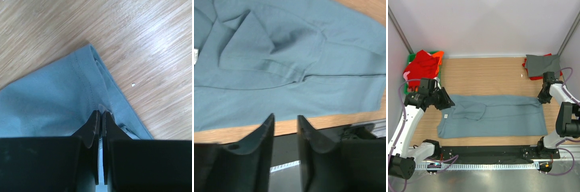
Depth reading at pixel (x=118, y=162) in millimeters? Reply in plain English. Pixel (x=118, y=162) has a depth from the camera of 33 mm.
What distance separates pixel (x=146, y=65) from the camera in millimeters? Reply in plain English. The picture puts pixel (x=146, y=65) at a depth of 169 mm.
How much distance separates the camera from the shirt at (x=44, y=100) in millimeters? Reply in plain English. Measured from the camera, the shirt at (x=44, y=100) is 194 mm away.
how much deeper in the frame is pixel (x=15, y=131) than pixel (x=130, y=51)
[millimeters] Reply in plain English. The distance from the camera to pixel (x=15, y=131) exceeds that to pixel (x=130, y=51) by 58 mm.
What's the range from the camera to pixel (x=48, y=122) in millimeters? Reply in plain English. Pixel (x=48, y=122) appears at a camera distance of 206 mm.
